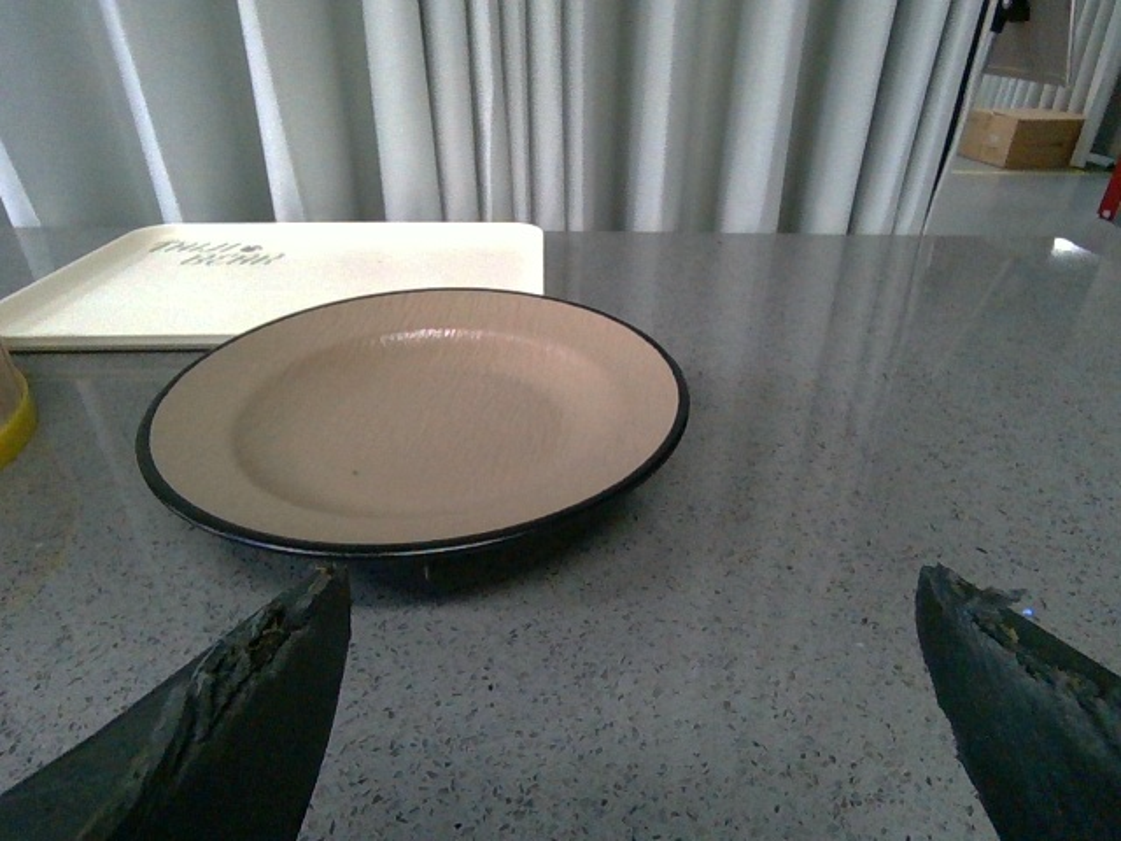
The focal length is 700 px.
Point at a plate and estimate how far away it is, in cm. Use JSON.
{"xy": [430, 421], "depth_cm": 33.4}
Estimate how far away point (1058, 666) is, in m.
0.076
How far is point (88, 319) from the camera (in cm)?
48.9
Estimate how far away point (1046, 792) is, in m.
0.076
